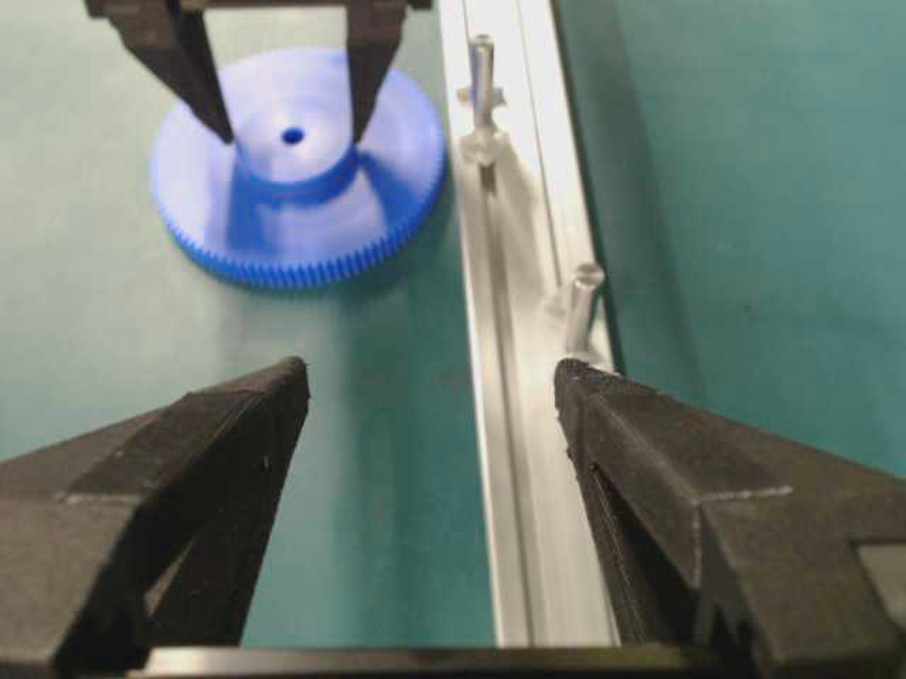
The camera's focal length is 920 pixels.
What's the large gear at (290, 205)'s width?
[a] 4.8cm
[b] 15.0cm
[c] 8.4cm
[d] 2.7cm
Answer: [b]
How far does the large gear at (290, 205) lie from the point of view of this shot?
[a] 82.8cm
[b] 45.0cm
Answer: [b]
